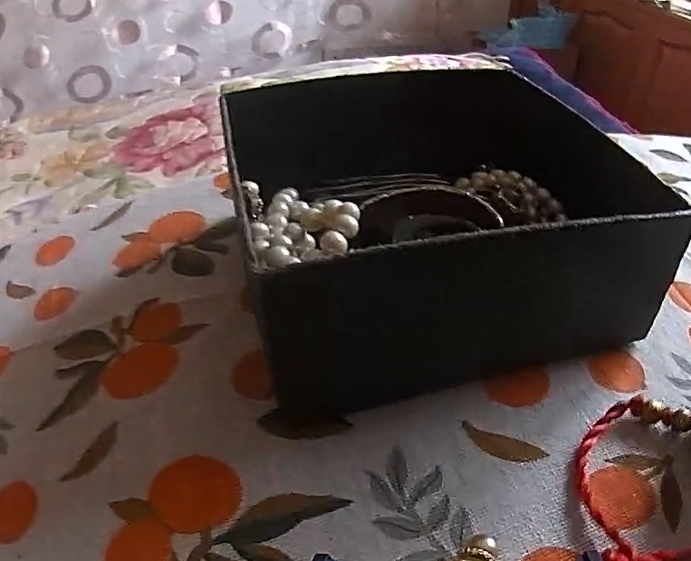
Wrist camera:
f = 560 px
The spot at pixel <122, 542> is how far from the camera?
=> 130 millimetres
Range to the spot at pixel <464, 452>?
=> 146 millimetres
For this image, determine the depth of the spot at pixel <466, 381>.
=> 162 millimetres
